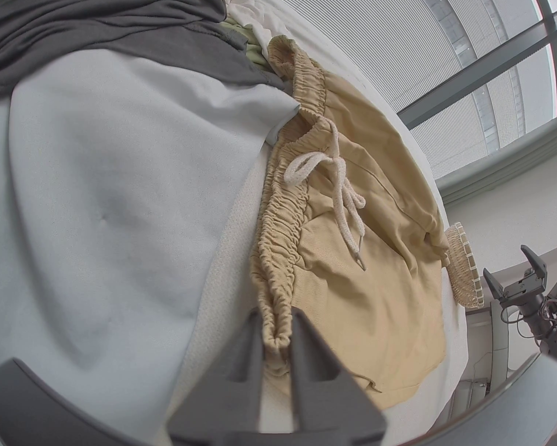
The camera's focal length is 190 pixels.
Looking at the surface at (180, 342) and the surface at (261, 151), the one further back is the surface at (261, 151).
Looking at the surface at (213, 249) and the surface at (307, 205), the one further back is the surface at (307, 205).
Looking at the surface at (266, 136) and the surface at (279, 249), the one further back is the surface at (266, 136).
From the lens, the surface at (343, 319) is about 0.129 m away.
